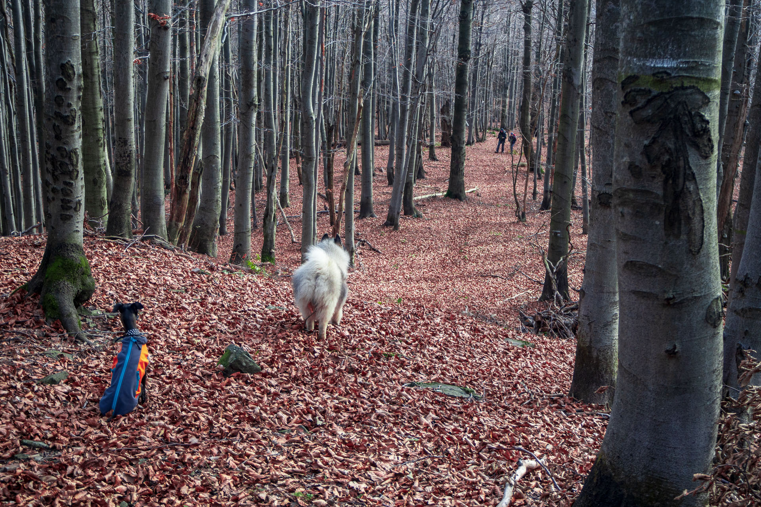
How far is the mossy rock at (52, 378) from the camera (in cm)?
420.3
